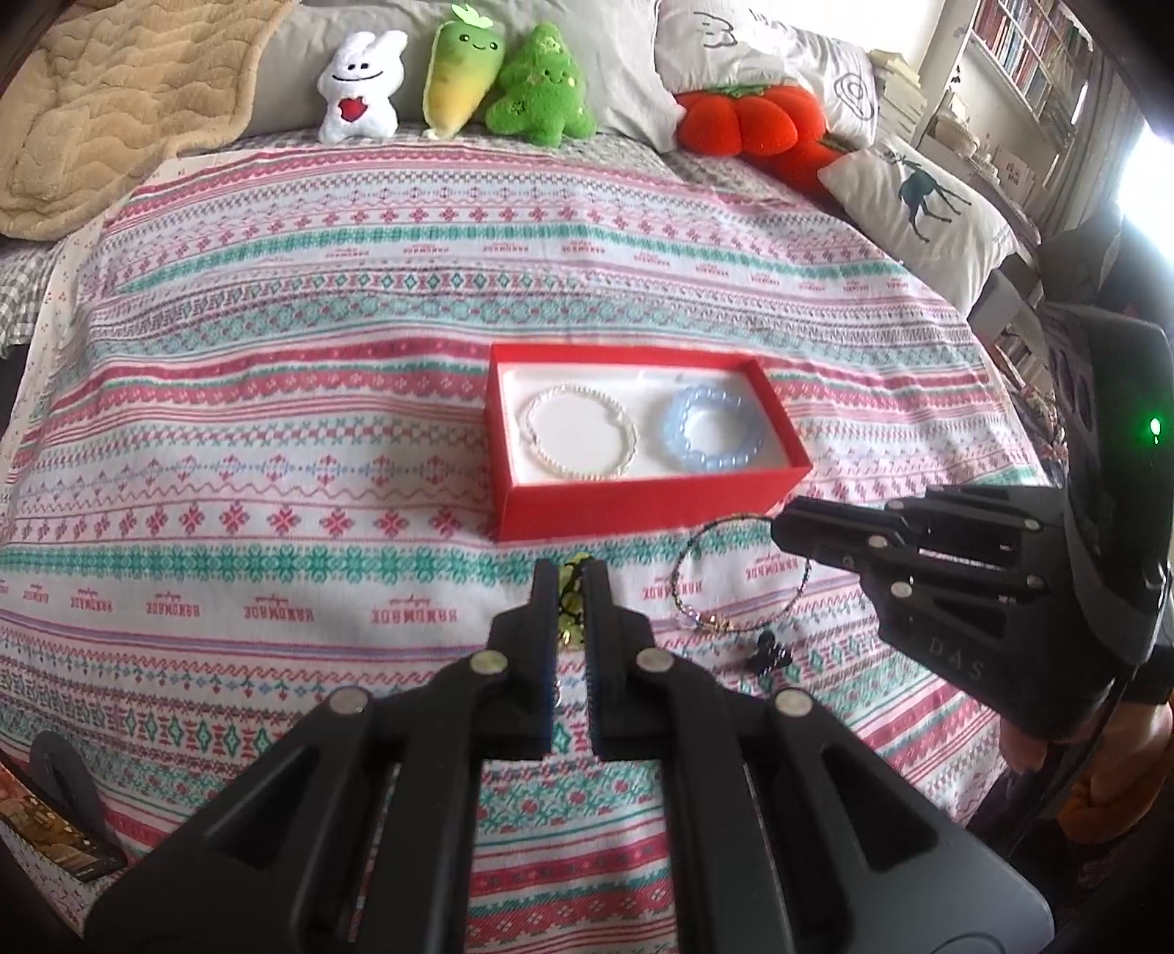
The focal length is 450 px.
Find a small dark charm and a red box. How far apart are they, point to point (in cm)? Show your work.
Small dark charm: at (767, 653), depth ~ 20.9 cm
Red box: at (631, 506), depth ~ 22.1 cm
Offset across the image ~ 11.0 cm
Depth offset = 22.1 - 20.9 = 1.2 cm
Straight-line distance = sqrt(offset across the image**2 + depth offset**2) = sqrt(11.0**2 + 1.2**2) = 11.1 cm
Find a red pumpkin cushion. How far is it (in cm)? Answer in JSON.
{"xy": [741, 117], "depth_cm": 59.5}
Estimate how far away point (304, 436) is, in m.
0.219
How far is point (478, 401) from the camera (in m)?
0.277
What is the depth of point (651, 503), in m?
0.222
